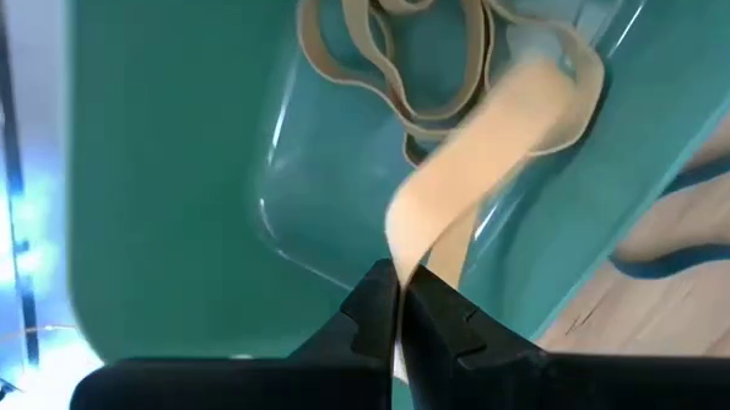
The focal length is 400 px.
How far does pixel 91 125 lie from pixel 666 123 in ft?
0.64

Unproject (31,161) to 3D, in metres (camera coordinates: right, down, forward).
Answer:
(-1.301, -0.170, 1.524)

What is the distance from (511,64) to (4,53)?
5.945 feet

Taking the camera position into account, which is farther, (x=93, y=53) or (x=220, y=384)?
(x=93, y=53)

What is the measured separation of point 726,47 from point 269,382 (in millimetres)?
161

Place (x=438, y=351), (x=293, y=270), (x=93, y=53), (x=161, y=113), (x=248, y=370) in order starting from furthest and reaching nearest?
(x=293, y=270) > (x=161, y=113) > (x=93, y=53) > (x=438, y=351) > (x=248, y=370)

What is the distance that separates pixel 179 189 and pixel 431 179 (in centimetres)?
14.3

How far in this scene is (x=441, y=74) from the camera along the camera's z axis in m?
0.20

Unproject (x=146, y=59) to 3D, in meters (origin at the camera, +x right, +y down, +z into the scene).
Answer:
(-0.077, -0.051, 0.139)

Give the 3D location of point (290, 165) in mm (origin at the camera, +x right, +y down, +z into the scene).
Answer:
(-45, -24, 238)

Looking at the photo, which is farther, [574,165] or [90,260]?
[574,165]

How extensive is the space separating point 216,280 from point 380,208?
10.2 centimetres

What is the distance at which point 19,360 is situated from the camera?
2.13m

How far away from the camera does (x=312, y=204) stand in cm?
24.6

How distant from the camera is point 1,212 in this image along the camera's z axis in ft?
5.54

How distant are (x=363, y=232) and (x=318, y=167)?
0.05 metres

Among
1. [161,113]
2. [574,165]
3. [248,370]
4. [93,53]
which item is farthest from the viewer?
[574,165]

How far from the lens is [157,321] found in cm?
19.1

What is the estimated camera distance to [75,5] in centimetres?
10.9

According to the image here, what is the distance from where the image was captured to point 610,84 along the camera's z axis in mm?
177

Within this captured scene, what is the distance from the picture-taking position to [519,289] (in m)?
0.19

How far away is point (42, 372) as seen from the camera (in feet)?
6.96

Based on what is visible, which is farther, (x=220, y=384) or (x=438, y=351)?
(x=438, y=351)
